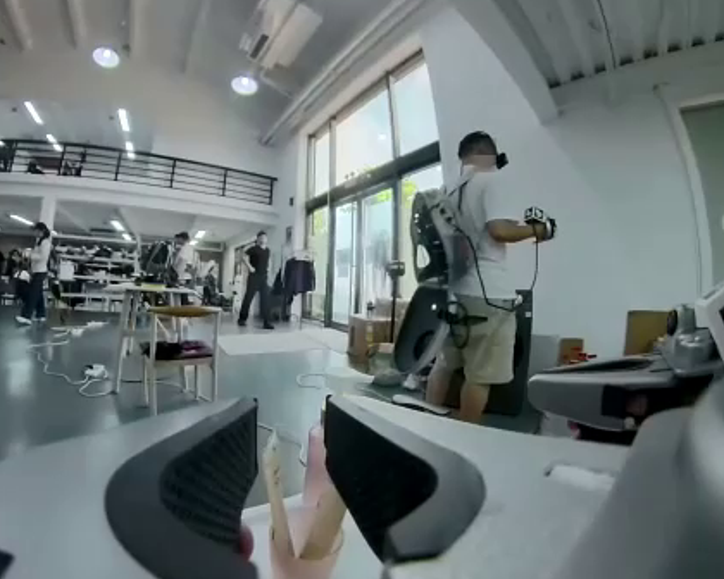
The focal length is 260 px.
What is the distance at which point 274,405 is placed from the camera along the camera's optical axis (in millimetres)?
1618

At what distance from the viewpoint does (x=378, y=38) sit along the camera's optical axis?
2.95 metres

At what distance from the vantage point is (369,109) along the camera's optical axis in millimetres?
3842

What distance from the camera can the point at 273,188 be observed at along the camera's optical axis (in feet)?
18.31

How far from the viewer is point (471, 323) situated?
1226mm

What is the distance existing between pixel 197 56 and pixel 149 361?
6003 millimetres

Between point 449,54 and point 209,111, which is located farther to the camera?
point 209,111

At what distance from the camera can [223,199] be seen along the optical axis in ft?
15.50

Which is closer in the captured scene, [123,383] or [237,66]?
[123,383]

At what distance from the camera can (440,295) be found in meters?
1.26

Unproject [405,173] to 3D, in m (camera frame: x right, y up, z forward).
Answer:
(0.637, 1.539, 3.373)

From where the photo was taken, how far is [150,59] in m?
3.02

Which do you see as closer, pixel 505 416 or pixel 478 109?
pixel 505 416

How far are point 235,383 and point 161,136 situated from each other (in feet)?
17.77

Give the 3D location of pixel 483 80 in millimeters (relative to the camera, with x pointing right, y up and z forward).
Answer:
(1392, 2097, 2239)

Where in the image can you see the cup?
(299, 562)

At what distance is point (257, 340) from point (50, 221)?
4601 mm

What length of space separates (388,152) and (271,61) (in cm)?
279.4
